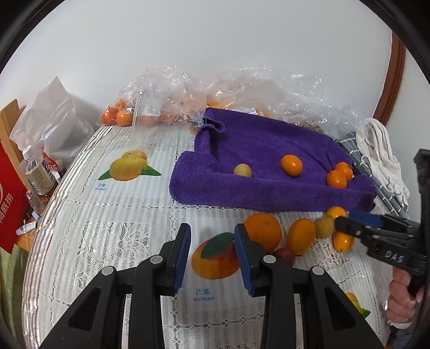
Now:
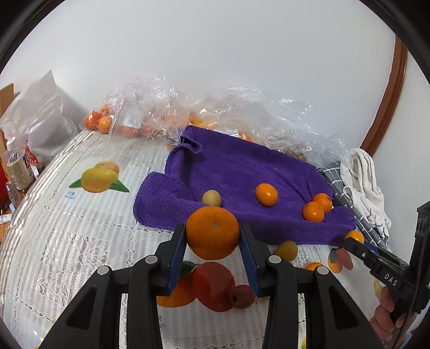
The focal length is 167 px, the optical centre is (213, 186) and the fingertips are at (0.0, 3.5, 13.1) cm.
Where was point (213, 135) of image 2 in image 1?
[233, 115]
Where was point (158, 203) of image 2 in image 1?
[195, 179]
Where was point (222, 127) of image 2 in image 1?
[239, 106]
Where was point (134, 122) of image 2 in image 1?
[154, 110]
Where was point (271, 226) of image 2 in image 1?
[300, 194]
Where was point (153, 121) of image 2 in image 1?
[173, 107]
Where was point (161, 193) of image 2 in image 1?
[197, 169]
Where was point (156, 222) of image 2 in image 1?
[193, 199]
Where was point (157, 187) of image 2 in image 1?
[191, 164]
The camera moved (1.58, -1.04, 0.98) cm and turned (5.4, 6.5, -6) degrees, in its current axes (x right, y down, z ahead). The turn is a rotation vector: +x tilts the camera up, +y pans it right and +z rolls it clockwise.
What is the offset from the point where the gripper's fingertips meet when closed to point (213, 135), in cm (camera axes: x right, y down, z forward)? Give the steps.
Match in image 1: (233, 115)
Lens distortion: small
Without the rotation = (233, 115) rotated by (-5.4, -6.5, 6) degrees = (220, 135)
Disparity in x = 220 - 213 = 7 px, too small to triangulate
Estimated depth ~ 31.5 cm
Right of the camera ~ 0.0 cm
Down from the camera ~ -9.8 cm
From the fingertips = (right, down, depth) - fingertips = (0.0, -9.8, 31.5) - (0.0, 3.5, 13.1) = (0.0, -13.3, 18.4) cm
Would closing now pinch that exact spot? no
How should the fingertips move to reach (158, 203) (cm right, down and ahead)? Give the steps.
Match in image 1: (195, 179)
Lens distortion: too large to triangulate
Estimated depth ~ 15.1 cm
Right of the camera ~ -5.1 cm
Down from the camera ~ 1.7 cm
From the fingertips = (right, down, depth) - fingertips = (-5.1, 1.7, 15.1) - (0.0, 3.5, 13.1) = (-5.1, -1.8, 2.0) cm
Would closing now pinch that exact spot? no
